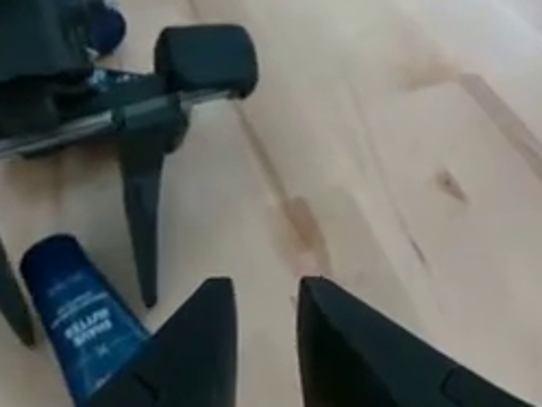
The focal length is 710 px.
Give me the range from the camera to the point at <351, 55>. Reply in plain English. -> The image puts the point at <351, 55> at a depth of 399 mm.
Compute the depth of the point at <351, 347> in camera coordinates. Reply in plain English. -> The point at <351, 347> sits 82 mm from the camera.
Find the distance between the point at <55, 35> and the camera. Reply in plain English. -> The point at <55, 35> is at a depth of 242 mm.
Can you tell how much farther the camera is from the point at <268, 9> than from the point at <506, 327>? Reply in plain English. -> Taking the point at <506, 327> as the reference, the point at <268, 9> is farther away by 177 mm.
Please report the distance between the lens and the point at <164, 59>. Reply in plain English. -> The depth of the point at <164, 59> is 279 mm.
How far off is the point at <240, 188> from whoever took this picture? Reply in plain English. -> The range from the camera to the point at <240, 188> is 339 mm.
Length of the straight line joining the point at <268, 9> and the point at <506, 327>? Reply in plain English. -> Straight-line distance, the point at <268, 9> to the point at <506, 327>: 259 mm.
